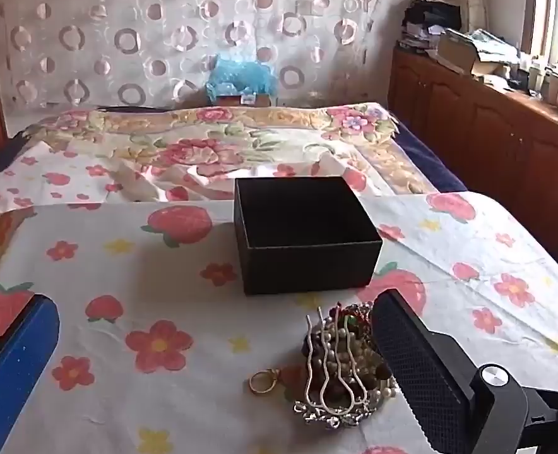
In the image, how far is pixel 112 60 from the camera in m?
1.857

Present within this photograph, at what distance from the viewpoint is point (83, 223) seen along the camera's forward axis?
42.3 cm

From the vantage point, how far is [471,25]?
1.816 m

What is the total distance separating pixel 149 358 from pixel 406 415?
209mm

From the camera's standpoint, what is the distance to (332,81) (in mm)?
2214

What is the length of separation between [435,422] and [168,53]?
2193 millimetres

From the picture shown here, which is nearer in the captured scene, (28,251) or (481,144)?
(28,251)

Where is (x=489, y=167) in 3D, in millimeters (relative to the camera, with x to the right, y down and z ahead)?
(981, -245, 1590)

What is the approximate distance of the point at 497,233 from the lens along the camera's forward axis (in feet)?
1.580

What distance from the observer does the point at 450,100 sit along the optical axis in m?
1.792

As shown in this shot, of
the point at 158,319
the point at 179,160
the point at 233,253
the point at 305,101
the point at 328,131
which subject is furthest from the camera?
the point at 305,101

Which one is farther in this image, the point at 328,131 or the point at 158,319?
the point at 328,131

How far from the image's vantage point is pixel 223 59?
2.041m

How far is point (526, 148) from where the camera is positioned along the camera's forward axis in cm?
134.9

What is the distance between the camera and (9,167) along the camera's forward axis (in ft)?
2.914

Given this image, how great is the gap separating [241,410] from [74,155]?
3.502 feet

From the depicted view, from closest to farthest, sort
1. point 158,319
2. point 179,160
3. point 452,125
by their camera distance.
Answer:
point 158,319, point 179,160, point 452,125

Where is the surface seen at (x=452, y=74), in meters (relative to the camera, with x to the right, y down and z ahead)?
(0.915, -0.738, 1.731)

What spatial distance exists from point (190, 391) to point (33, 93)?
2.238 metres

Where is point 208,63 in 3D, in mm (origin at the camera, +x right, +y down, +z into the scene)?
(-382, -923, 2032)

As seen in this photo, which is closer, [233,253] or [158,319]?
[158,319]

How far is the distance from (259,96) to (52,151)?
124.2 cm

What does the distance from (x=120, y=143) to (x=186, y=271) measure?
1022 millimetres
